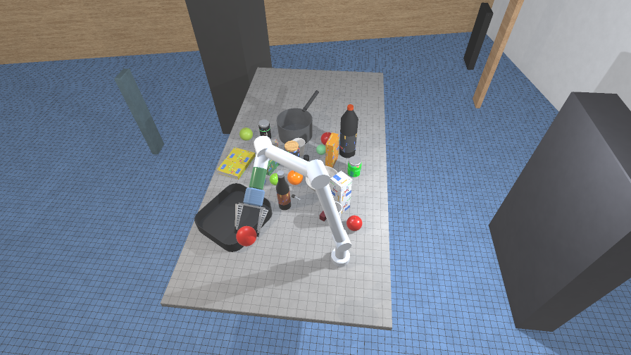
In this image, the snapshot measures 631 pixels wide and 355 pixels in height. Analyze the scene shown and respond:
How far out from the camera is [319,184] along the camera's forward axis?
103.4 cm

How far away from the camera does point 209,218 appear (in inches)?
64.46

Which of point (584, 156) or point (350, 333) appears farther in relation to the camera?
point (350, 333)

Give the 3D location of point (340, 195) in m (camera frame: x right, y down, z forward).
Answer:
(0.110, 0.079, 1.531)

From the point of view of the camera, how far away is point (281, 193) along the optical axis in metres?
1.569

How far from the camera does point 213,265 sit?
147.5 centimetres

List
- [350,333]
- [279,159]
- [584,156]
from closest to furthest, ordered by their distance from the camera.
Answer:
[279,159] < [584,156] < [350,333]

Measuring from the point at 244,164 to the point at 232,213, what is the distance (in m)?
0.302

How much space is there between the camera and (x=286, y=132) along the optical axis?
74.51 inches

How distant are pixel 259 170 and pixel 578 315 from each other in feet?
6.482

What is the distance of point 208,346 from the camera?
1.853m

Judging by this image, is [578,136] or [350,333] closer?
[578,136]

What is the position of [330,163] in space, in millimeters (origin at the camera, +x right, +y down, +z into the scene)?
(79, -75, 1807)

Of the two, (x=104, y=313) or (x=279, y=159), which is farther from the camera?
(x=104, y=313)

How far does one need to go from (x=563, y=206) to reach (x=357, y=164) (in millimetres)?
932

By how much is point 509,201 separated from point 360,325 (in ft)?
4.256

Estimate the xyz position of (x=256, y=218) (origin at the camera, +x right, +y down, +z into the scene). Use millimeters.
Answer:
(-276, 190, 1632)

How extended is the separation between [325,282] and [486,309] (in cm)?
111.6

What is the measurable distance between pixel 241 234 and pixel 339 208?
0.563m

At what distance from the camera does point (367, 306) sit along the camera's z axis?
53.04 inches

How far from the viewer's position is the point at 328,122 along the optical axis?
2097mm

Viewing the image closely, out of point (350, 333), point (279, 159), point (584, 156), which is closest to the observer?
point (279, 159)

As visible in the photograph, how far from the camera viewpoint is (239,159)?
6.114 feet
